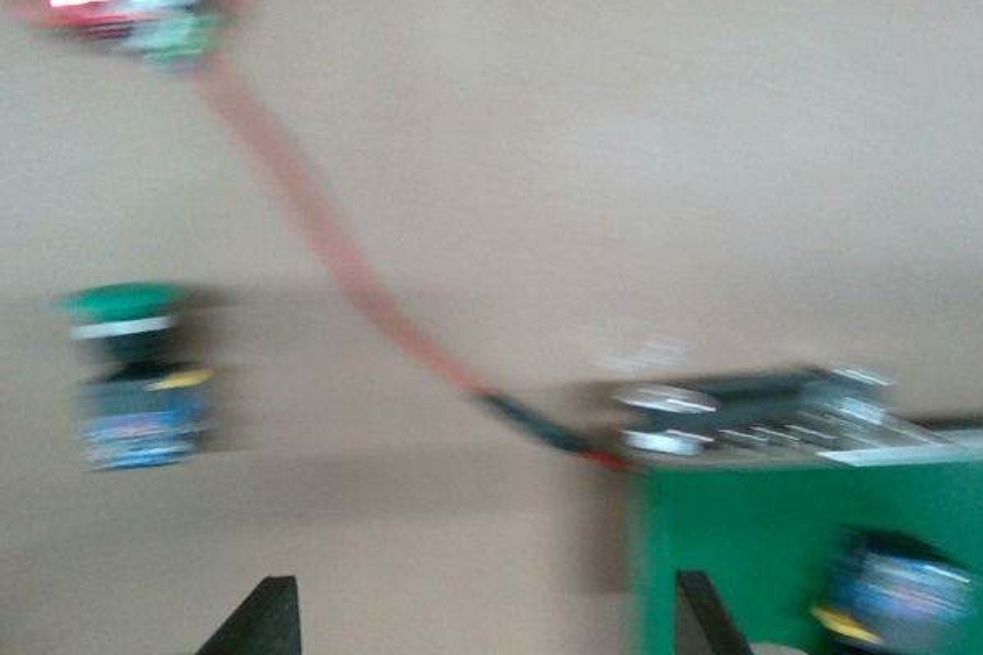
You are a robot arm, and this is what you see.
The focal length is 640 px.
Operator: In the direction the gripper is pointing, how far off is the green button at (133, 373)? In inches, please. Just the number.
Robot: 4.3
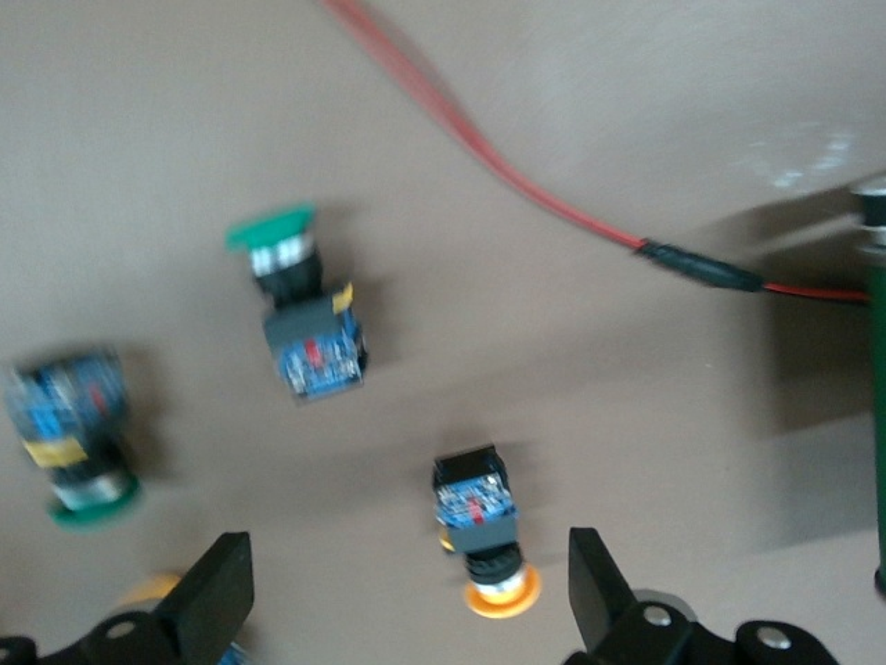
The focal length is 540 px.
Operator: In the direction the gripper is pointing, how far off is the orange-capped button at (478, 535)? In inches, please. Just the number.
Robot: 3.5
